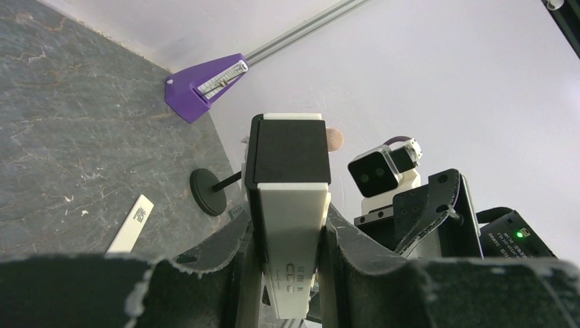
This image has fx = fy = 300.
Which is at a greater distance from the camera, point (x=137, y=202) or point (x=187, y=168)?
Point (x=187, y=168).

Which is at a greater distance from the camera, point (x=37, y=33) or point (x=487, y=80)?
Point (x=487, y=80).

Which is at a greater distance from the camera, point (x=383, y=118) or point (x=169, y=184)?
Point (x=383, y=118).

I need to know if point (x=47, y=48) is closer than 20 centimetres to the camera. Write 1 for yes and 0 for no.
0

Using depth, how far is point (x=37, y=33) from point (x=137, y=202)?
28.6 centimetres.

